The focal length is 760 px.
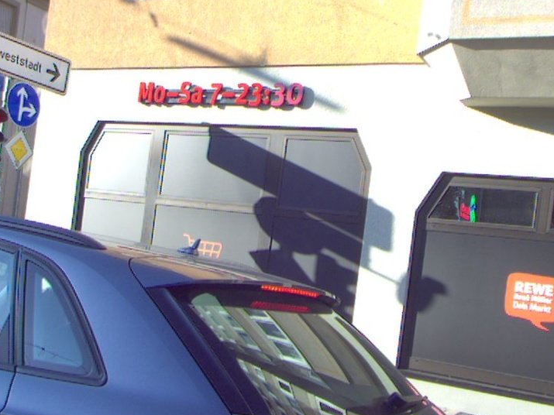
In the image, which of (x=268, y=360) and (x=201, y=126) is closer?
(x=268, y=360)

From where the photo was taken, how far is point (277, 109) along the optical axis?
10645 millimetres

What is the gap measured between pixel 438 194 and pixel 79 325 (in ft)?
22.8

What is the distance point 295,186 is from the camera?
10473mm

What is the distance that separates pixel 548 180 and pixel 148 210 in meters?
5.71

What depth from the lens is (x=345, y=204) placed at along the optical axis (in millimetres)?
10124

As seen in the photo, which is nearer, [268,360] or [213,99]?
[268,360]

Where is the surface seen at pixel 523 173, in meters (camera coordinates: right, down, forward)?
(2.85, -0.36, 9.06)

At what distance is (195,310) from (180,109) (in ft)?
31.0

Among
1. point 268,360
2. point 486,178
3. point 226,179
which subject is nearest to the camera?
point 268,360

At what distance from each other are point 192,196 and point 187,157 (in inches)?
22.7

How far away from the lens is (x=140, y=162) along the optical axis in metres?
11.7

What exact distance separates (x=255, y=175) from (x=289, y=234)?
3.23ft

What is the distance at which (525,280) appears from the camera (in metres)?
8.98

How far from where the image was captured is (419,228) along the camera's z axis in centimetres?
965

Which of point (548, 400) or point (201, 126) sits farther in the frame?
point (201, 126)

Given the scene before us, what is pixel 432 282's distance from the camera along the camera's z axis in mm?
9482

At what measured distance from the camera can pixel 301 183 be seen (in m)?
10.4

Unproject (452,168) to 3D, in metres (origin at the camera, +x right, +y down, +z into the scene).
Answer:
(2.12, -0.45, 9.45)

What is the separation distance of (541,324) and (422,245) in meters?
1.67

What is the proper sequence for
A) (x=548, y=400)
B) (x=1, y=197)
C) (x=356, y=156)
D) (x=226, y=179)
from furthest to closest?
(x=1, y=197)
(x=226, y=179)
(x=356, y=156)
(x=548, y=400)

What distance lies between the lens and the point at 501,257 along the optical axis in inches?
360

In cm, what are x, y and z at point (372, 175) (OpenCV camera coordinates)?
(121, -38, 987)
